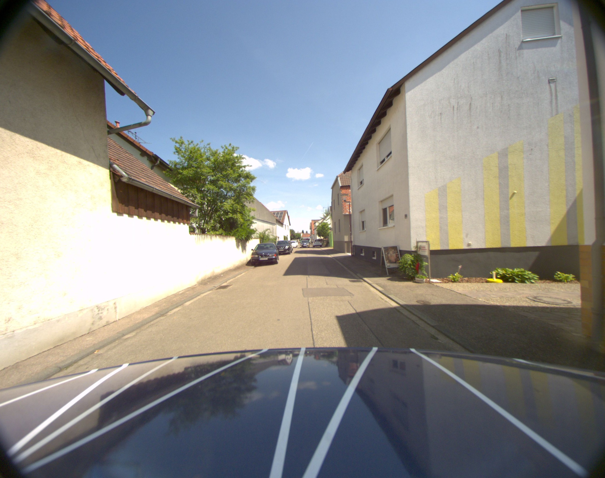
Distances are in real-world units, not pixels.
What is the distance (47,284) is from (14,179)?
156 cm

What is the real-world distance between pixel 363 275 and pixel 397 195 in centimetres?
367

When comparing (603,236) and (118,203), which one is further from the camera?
(118,203)

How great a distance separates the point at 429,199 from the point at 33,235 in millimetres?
9563

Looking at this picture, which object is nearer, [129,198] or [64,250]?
[64,250]

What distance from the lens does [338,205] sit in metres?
24.1

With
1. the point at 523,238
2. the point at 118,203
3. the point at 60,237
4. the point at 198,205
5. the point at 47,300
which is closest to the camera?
the point at 47,300

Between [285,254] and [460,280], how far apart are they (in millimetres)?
18232

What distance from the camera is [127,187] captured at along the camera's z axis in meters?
4.44

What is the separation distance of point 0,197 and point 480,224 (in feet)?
36.1

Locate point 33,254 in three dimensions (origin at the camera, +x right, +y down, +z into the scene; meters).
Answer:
(-3.97, 0.19, 3.13)

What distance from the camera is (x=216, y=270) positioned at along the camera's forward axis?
989 cm

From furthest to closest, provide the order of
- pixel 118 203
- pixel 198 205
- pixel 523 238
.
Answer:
pixel 198 205
pixel 523 238
pixel 118 203

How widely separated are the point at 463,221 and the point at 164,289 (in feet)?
32.2

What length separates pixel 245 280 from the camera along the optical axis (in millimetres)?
9432

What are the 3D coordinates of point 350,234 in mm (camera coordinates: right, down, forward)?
(4609, -704, 20744)

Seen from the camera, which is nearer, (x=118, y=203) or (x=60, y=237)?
(x=60, y=237)

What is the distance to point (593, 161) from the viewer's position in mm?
2808

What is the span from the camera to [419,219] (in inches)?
296

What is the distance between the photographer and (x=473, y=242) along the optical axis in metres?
7.29

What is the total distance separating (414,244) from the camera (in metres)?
7.58

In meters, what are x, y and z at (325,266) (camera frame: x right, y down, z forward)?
(1.33, 1.55, 12.86)

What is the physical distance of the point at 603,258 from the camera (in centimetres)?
268
